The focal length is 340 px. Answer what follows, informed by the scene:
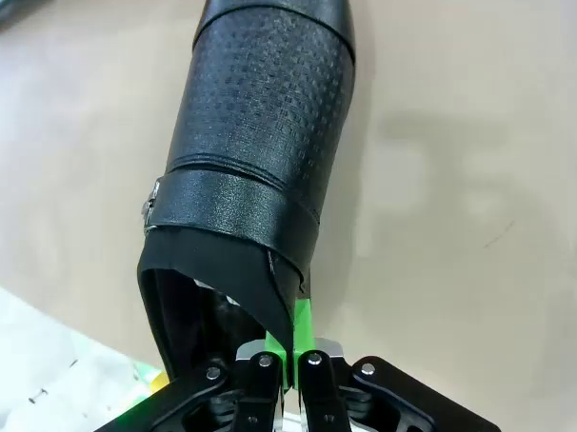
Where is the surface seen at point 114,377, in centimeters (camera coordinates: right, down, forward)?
(-29.0, 26.8, 48.1)

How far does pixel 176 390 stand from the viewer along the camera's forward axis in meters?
0.087

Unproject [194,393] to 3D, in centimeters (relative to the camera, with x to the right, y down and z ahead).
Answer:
(-2.6, 5.0, 8.6)

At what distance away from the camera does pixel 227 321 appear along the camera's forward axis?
0.150m

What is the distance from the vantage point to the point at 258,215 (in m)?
0.110

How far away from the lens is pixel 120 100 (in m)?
0.259

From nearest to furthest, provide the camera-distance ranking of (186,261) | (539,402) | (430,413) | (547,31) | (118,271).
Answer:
1. (430,413)
2. (186,261)
3. (547,31)
4. (539,402)
5. (118,271)

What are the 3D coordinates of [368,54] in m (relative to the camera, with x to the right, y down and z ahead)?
(0.050, -0.101, 0.196)

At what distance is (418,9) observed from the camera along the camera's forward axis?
18.0 centimetres

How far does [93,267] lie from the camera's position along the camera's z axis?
0.307 m

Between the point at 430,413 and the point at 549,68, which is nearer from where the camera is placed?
the point at 430,413

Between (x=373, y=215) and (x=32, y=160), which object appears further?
(x=32, y=160)

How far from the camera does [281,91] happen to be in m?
0.119

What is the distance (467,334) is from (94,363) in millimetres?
564

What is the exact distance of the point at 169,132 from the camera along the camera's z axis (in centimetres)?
25.0

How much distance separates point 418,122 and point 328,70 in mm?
93

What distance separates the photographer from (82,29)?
261 millimetres

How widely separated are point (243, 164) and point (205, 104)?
3.0 centimetres

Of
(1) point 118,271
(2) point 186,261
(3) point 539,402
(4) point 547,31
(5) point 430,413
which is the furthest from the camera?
(1) point 118,271

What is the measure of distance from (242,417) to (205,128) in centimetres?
9.4

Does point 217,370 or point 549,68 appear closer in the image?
point 217,370

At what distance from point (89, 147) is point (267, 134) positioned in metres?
0.243
